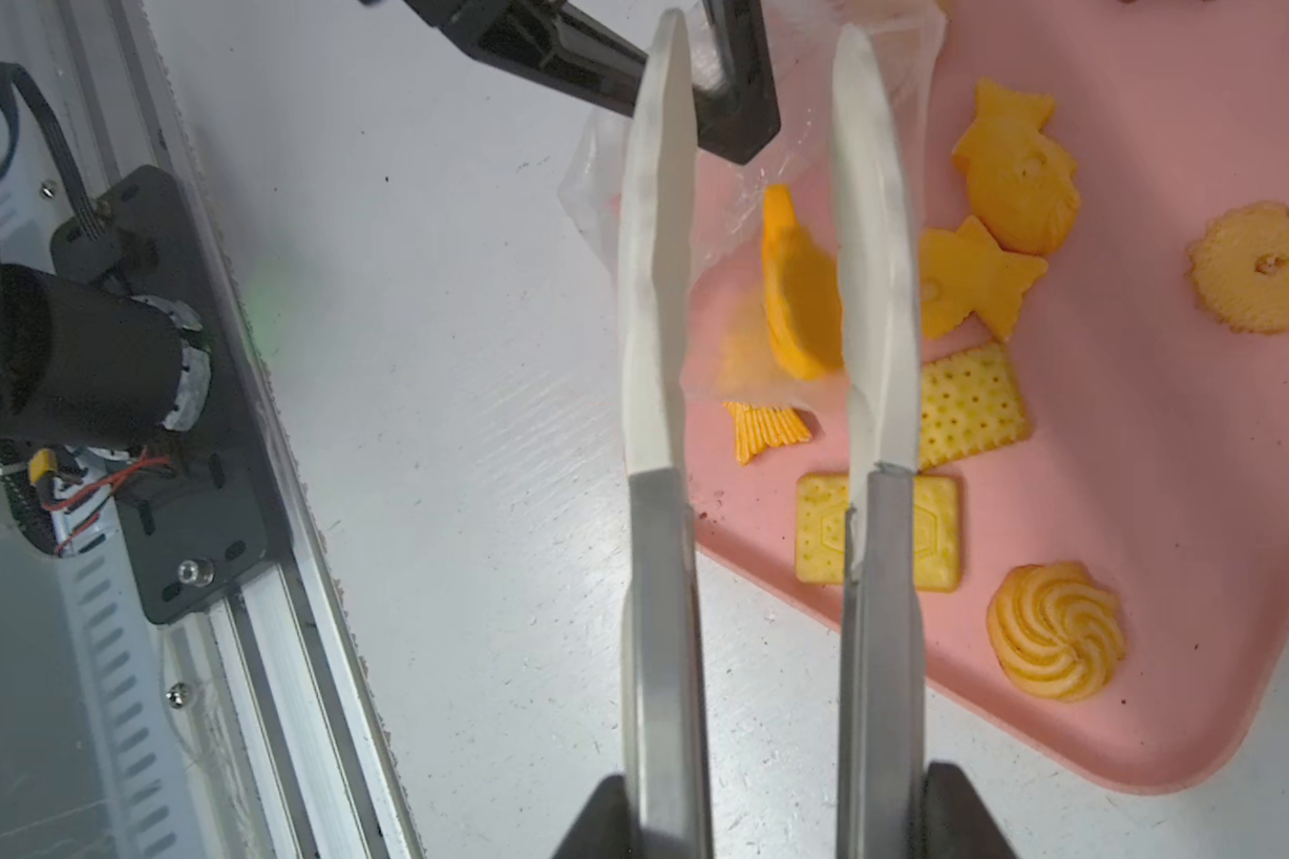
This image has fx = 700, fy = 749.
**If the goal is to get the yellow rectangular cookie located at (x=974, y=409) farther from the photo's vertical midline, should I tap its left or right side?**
Left.

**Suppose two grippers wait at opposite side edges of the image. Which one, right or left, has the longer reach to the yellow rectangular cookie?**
Left.

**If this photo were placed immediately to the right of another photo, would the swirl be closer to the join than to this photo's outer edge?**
No.

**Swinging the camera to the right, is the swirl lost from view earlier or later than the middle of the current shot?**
Later.

